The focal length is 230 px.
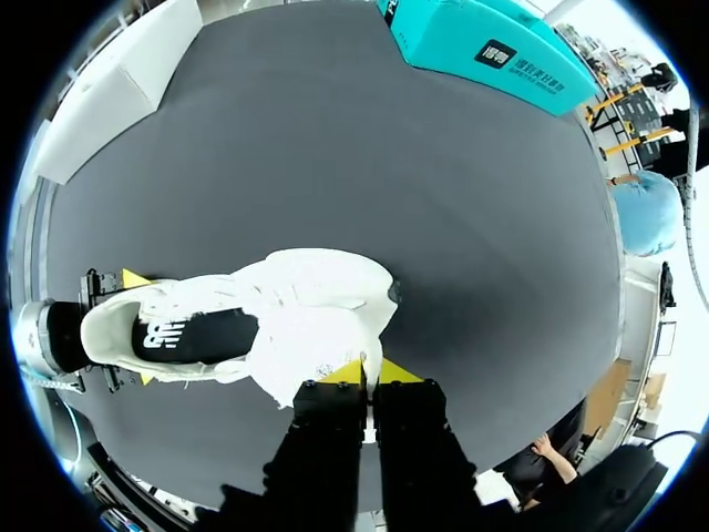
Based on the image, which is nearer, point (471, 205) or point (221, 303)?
point (221, 303)

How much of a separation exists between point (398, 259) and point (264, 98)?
261 mm

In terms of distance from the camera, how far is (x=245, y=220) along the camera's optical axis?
20.5 cm

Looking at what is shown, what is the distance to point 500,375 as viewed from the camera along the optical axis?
0.260 meters

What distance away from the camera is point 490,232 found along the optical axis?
0.847ft

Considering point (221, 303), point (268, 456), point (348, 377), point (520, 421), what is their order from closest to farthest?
point (348, 377) < point (221, 303) < point (268, 456) < point (520, 421)

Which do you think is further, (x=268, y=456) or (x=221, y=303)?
(x=268, y=456)

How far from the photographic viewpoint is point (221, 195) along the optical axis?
0.654 ft

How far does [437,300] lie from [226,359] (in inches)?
9.20

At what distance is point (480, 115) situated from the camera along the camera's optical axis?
10.39 inches

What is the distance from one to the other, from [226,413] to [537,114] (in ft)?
2.335

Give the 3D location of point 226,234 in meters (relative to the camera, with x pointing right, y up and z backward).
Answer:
(-0.147, 0.039, -0.201)

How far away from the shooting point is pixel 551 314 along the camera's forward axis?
28.2 centimetres

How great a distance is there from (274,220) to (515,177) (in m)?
0.324

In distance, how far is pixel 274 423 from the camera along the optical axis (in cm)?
20.5

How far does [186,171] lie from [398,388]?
29.9cm

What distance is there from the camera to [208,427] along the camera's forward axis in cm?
18.7

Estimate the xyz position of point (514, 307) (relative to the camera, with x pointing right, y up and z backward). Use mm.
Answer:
(190, -46, -264)

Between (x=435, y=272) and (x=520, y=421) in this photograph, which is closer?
(x=435, y=272)

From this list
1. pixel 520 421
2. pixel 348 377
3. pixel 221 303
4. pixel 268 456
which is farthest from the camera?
pixel 520 421

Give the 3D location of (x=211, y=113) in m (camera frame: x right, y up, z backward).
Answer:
(-0.205, 0.204, -0.191)

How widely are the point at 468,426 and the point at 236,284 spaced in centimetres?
32.8

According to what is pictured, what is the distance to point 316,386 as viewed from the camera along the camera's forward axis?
87mm
